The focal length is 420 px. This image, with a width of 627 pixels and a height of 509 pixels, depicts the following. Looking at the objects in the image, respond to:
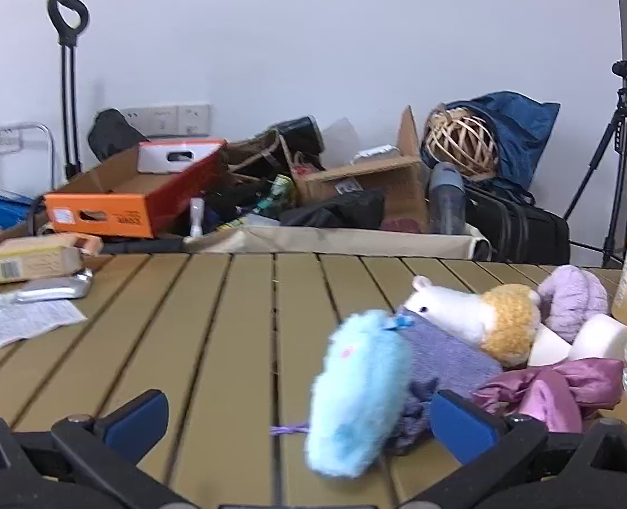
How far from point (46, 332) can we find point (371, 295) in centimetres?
34.6

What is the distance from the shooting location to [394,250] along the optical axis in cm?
63.6

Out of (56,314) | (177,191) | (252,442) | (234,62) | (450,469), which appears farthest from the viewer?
(234,62)

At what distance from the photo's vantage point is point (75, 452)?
0.070m

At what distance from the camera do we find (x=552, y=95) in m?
1.104

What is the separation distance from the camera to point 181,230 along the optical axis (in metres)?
0.698

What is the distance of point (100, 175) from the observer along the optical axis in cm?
77.0

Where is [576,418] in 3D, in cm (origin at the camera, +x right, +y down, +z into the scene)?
(15.2, 9.0, 18.8)

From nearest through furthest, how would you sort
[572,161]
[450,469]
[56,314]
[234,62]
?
[450,469], [56,314], [234,62], [572,161]

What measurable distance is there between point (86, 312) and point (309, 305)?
235mm

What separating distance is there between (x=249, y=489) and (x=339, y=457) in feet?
0.188

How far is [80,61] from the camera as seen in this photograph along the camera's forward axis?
0.963m

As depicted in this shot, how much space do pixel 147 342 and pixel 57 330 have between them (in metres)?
0.102

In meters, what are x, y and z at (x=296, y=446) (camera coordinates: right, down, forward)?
(-0.010, 0.113, 0.226)

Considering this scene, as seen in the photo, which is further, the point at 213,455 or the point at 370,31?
the point at 370,31

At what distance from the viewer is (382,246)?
638mm

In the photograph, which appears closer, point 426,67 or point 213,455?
point 213,455

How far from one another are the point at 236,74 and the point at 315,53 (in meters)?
0.221

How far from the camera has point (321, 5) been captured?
39.30 inches

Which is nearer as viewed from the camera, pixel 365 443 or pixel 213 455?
pixel 365 443

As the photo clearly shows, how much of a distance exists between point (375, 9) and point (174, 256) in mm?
905

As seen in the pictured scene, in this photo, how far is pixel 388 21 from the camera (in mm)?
1023

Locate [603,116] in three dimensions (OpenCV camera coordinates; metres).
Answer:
(1.006, -0.503, 1.124)
